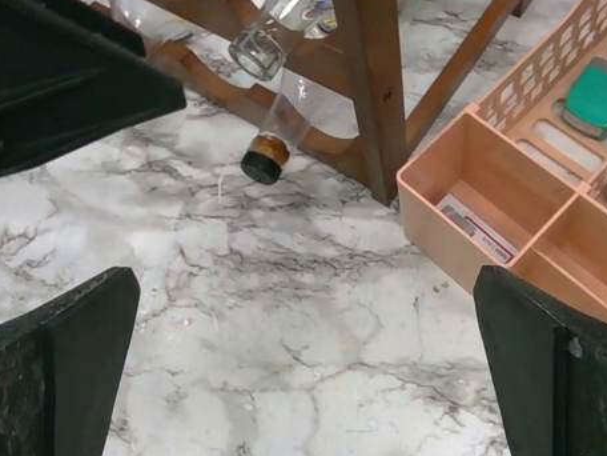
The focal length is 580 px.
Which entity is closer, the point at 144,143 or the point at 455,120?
the point at 455,120

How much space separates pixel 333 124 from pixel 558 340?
1.234 feet

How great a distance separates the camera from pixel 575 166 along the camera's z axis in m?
0.403

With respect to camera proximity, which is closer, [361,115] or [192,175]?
[361,115]

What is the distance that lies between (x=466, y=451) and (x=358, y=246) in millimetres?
152

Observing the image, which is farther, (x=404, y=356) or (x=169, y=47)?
(x=169, y=47)

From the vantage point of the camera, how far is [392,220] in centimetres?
42.2

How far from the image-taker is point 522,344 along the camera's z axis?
0.374 feet

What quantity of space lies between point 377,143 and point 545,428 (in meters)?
0.258

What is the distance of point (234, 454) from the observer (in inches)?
14.98

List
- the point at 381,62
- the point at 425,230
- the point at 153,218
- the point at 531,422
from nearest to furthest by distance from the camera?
1. the point at 531,422
2. the point at 381,62
3. the point at 425,230
4. the point at 153,218

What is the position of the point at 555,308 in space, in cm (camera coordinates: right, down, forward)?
(4.8, 1.5, 10.8)

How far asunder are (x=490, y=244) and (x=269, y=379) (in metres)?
0.173

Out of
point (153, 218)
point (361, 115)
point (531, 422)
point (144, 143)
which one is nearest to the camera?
point (531, 422)

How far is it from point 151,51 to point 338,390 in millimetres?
310

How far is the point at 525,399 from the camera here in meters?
0.114

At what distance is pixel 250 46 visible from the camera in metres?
0.316

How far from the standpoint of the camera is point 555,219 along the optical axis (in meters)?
0.310

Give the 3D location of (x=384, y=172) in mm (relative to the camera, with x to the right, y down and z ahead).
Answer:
(54, -37, 381)

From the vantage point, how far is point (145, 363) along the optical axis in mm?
417

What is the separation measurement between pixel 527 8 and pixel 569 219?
0.228 meters

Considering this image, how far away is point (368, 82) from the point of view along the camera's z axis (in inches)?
11.52

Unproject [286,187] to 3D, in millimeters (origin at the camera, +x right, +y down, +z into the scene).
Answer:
(-12, -32, 449)
